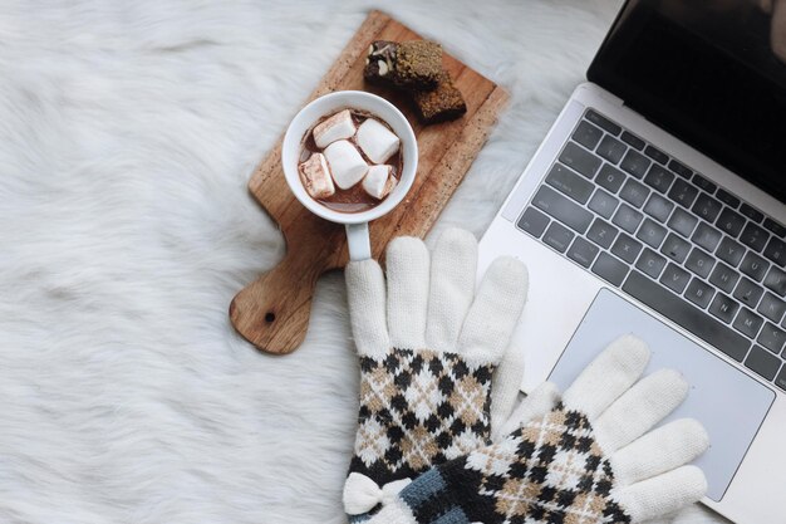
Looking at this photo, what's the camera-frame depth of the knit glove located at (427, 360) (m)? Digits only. 0.875
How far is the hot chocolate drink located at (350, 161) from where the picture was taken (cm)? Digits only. 84.1
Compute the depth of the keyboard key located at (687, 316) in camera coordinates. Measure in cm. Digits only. 88.2
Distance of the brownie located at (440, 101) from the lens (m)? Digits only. 0.880
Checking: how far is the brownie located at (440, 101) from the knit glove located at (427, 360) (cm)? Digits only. 18.1
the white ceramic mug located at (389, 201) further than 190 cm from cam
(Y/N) N
